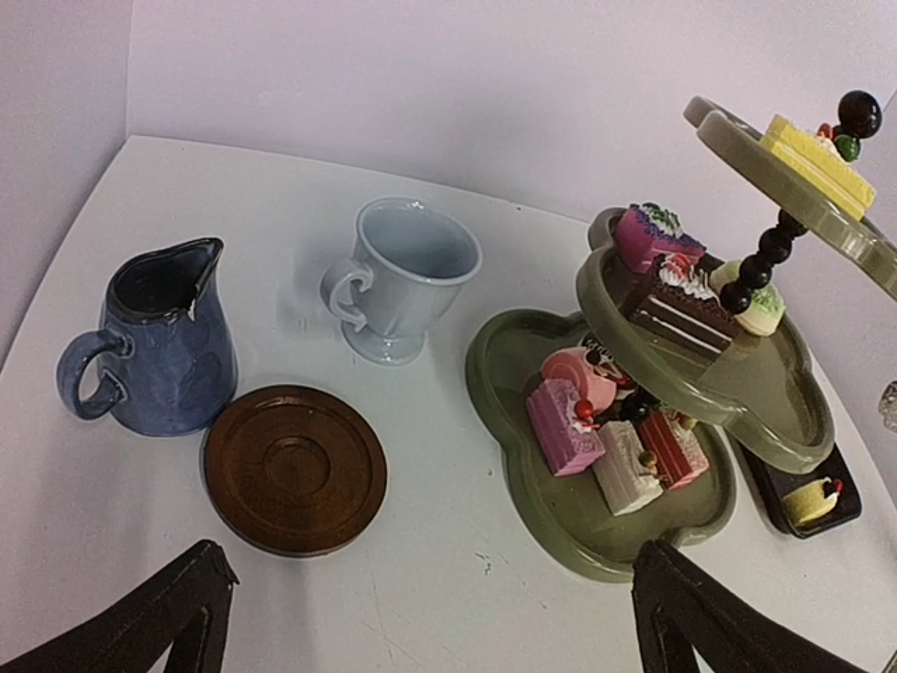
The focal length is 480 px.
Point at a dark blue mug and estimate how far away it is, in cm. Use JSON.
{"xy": [160, 347], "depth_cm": 21.5}
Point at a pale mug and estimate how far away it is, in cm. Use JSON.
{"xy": [409, 241], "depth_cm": 34.2}
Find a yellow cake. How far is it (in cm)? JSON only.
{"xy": [817, 161], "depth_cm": 17.2}
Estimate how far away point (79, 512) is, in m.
0.199
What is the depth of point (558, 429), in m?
0.330
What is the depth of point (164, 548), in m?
0.209
